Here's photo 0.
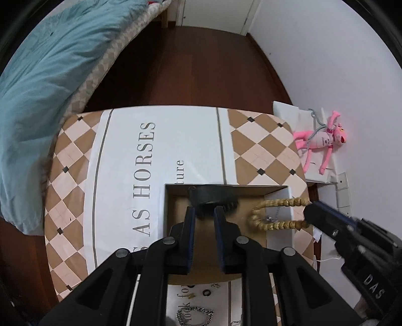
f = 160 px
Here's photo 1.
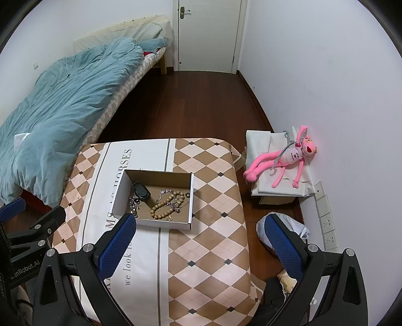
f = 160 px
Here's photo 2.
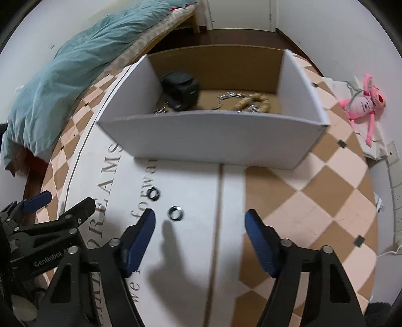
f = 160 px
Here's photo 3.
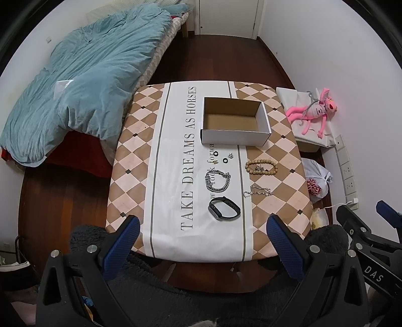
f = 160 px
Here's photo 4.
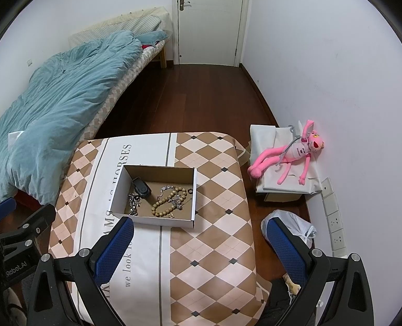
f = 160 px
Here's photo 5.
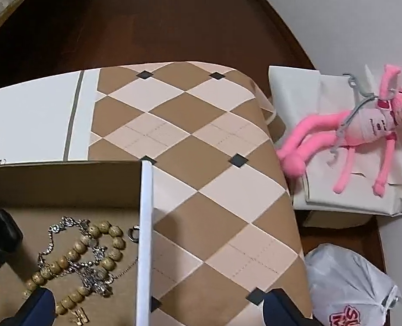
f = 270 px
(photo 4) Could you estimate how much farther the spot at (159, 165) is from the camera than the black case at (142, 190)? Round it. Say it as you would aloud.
eleven centimetres
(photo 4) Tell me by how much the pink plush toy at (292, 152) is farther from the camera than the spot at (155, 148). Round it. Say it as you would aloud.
twenty-five centimetres
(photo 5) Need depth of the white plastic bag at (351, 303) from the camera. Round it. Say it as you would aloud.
forty-five centimetres
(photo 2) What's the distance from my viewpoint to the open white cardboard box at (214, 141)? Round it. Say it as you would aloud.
eleven centimetres
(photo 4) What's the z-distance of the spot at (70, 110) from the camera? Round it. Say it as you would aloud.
forty-three centimetres
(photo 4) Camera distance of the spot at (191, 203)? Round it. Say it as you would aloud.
thirty-seven centimetres
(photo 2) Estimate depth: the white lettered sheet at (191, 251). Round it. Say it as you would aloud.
twelve centimetres
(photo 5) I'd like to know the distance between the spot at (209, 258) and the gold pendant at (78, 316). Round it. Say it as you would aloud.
eleven centimetres
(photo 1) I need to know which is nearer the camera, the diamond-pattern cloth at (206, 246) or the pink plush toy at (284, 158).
the diamond-pattern cloth
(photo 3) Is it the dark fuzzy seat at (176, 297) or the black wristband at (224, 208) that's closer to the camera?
the dark fuzzy seat
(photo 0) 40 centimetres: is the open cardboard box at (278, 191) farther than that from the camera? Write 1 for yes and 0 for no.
0
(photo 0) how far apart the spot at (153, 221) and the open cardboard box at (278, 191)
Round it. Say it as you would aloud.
twenty centimetres
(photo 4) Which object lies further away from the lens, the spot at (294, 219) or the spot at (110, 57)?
the spot at (110, 57)
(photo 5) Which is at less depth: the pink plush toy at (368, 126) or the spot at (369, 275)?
the spot at (369, 275)
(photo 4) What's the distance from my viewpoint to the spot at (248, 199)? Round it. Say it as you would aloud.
eighty-five centimetres
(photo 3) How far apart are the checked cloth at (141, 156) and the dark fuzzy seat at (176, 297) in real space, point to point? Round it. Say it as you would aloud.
thirty-seven centimetres
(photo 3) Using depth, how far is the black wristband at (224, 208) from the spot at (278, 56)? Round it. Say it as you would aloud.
one hundred seventy-nine centimetres
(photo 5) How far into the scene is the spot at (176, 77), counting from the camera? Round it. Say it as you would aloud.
thirty centimetres
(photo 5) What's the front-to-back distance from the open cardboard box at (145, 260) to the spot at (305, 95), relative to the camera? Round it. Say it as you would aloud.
fifty-six centimetres
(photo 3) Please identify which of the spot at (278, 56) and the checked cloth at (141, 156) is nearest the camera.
the checked cloth at (141, 156)
